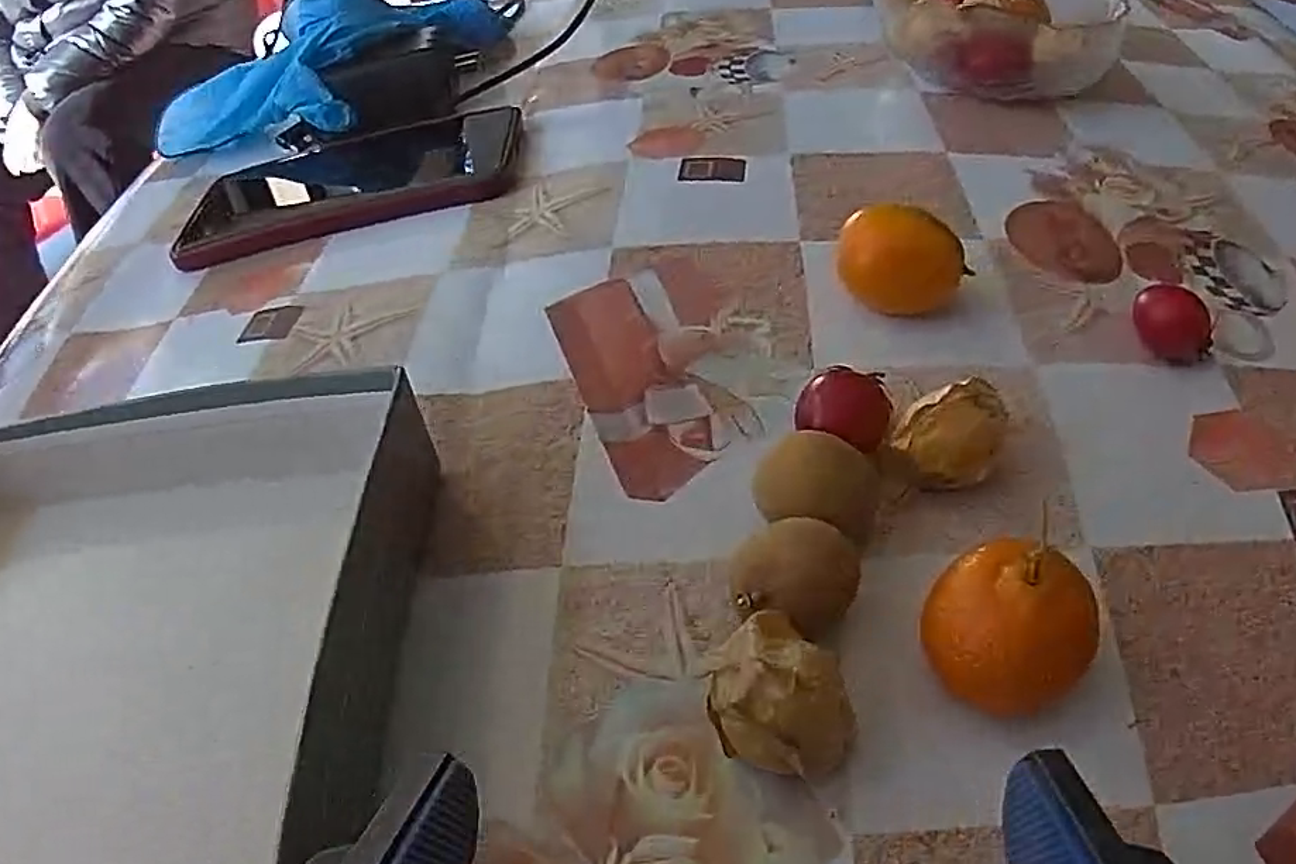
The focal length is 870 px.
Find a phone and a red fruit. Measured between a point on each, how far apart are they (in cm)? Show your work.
Phone: pixel (351, 189), depth ≈ 32.0 cm
Red fruit: pixel (845, 408), depth ≈ 20.4 cm
Offset in the image plane ≈ 22.2 cm
Depth offset = 32.0 − 20.4 = 11.6 cm
Distance = √(offset in the image plane² + depth offset²) = √(22.2² + 11.6²) = 25.0 cm
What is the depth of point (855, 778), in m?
0.166
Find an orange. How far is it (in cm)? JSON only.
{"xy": [1010, 626], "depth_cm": 15.5}
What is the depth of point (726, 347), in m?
0.246
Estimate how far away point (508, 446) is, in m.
0.228
